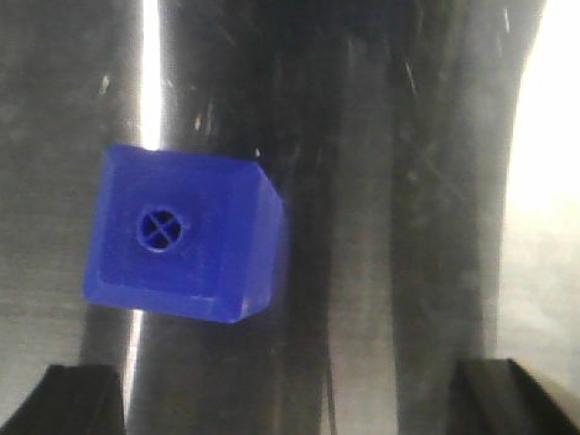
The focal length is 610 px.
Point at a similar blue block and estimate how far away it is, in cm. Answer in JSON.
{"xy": [187, 226], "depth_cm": 16.6}
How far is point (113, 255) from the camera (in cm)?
17.0
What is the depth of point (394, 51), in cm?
24.4
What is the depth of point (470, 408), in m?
0.100
